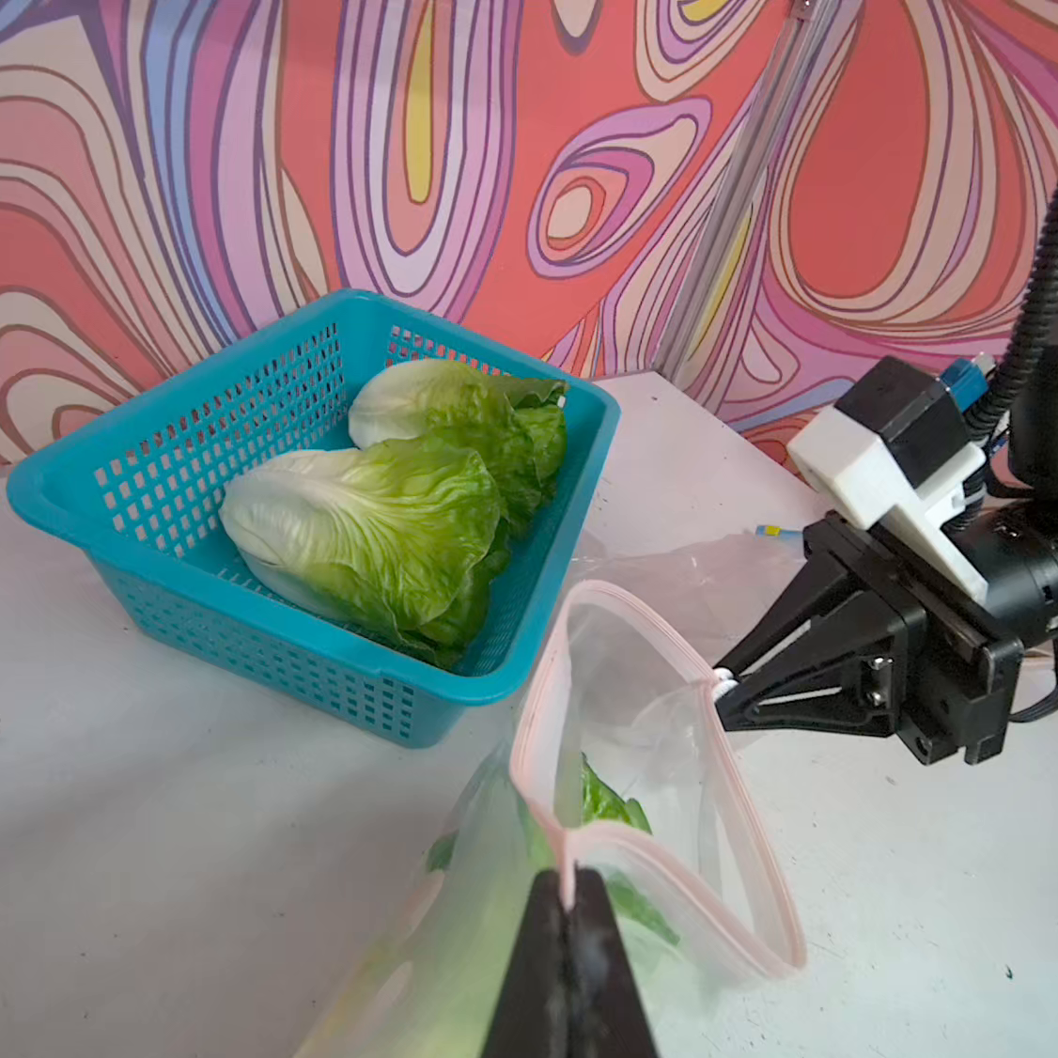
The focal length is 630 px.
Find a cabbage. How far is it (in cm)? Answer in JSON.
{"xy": [496, 412], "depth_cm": 46.6}
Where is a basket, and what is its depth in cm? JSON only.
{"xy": [127, 487], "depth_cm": 35.5}
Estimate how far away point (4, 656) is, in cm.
34.3
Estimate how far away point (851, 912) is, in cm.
38.6
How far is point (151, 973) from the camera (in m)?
0.267
